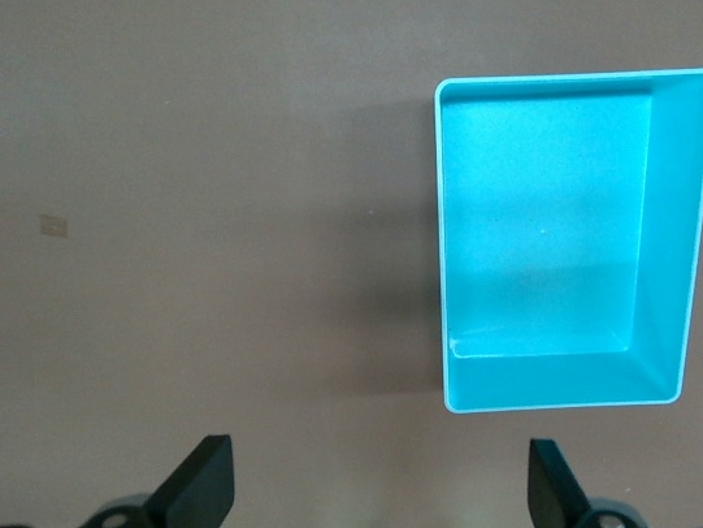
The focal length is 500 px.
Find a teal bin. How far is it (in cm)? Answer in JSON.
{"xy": [676, 254], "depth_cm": 49.2}
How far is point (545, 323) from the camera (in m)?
0.590
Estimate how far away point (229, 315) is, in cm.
58.6
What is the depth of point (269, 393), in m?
0.616
